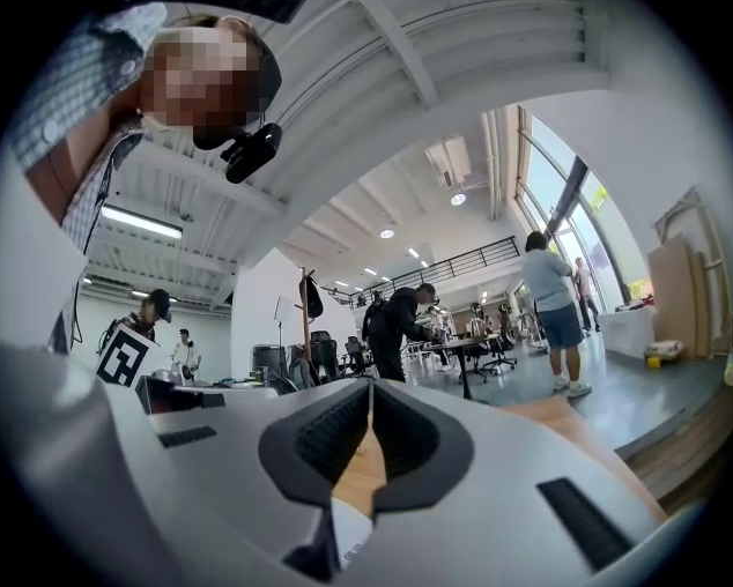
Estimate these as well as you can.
Question: Out of the spot at pixel (266, 325) and the spot at pixel (220, 190), which is closer in? Answer in a sentence.
Answer: The spot at pixel (220, 190) is in front.

Question: Can you tell how far the spot at pixel (348, 344) is from the camera in feet? Tell me briefly.
Answer: Roughly 13.3 ft from the viewpoint.

Question: Give me the depth of the spot at pixel (250, 222). [feet] Tell me briefly.
Answer: 6.8 ft.

Question: Which is the more faraway one, the spot at pixel (456, 165) or the spot at pixel (219, 262)? Answer in a sentence.
Answer: The spot at pixel (456, 165) sits farther back.

Question: Is the camera more than 30 ft away from the spot at pixel (458, 193)? (Y/N)
Answer: N

Question: Tell me the distance between the spot at pixel (219, 262) and the spot at pixel (220, 190). [feet] Tell me briefly.
Answer: Estimated: 6.2 ft.

